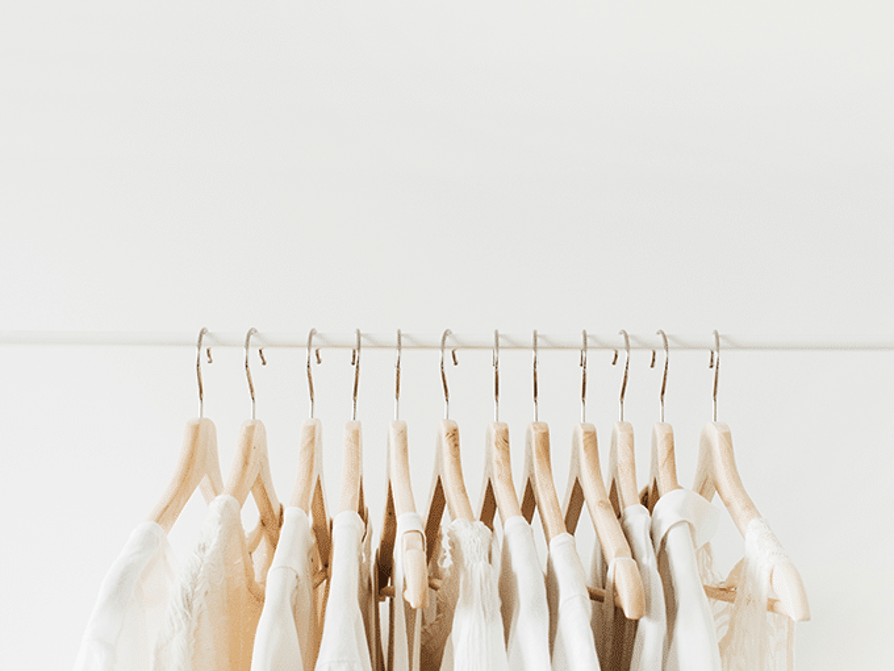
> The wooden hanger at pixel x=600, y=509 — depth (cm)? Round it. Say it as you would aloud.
Seventy-four centimetres
